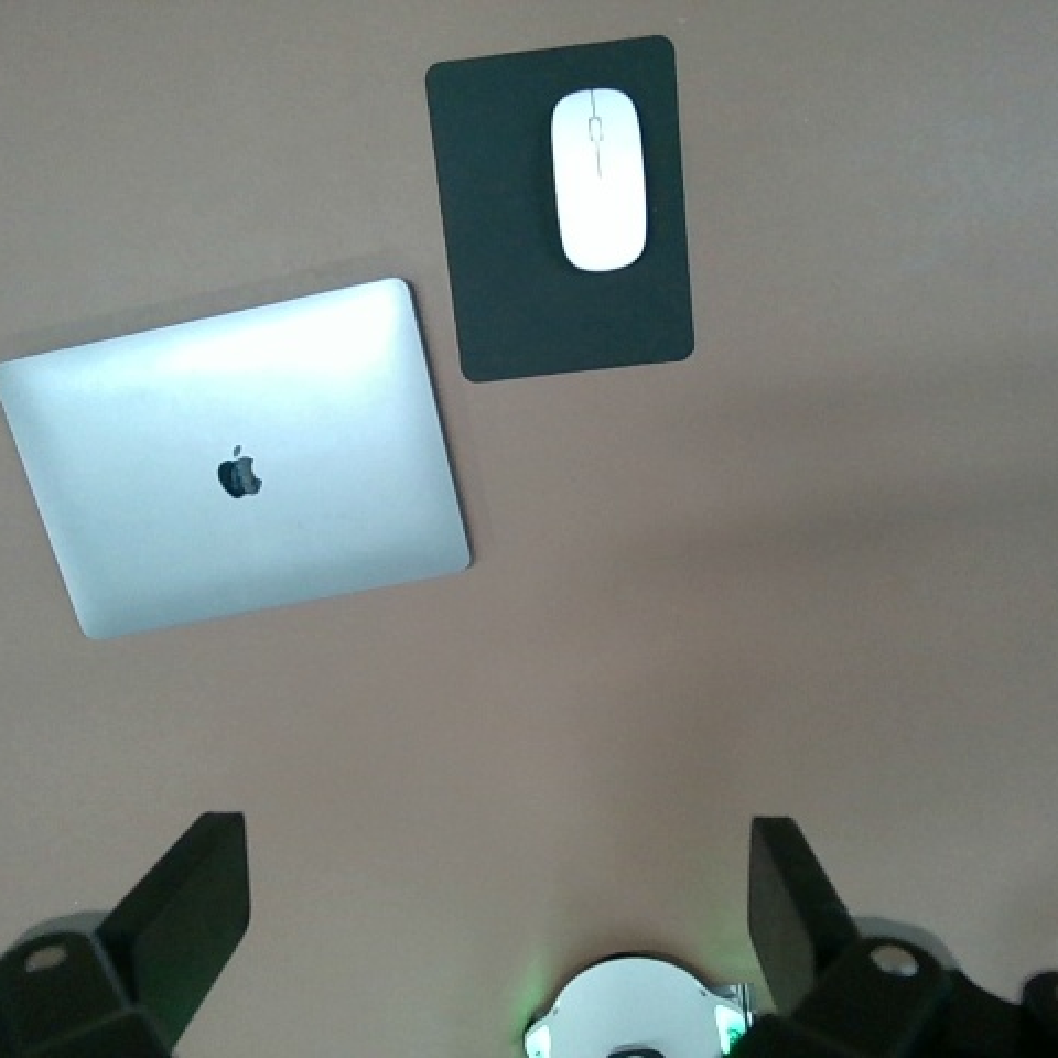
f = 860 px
(1) Estimate the mouse located at (596, 133)'s real width, not how big it looks in the image. Give it in cm. Return JSON.
Solution: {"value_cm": 5.7}
(2) What distance separates the mouse located at (596, 133) from the camera in cm? Return JSON.
Solution: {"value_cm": 54.6}
(3) What's the range from the camera to the silver laptop located at (239, 461) in cm? Return JSON.
Solution: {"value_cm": 61.1}
(4) 40 cm wide hole, the silver laptop located at (239, 461) pass or not
Return JSON.
Solution: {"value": true}
(5) In the real world, how long is the silver laptop located at (239, 461) in cm? Return JSON.
Solution: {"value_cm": 30.3}
(6) What's your best estimate of how long the mouse located at (596, 133) is in cm? Return JSON.
Solution: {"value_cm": 11.2}
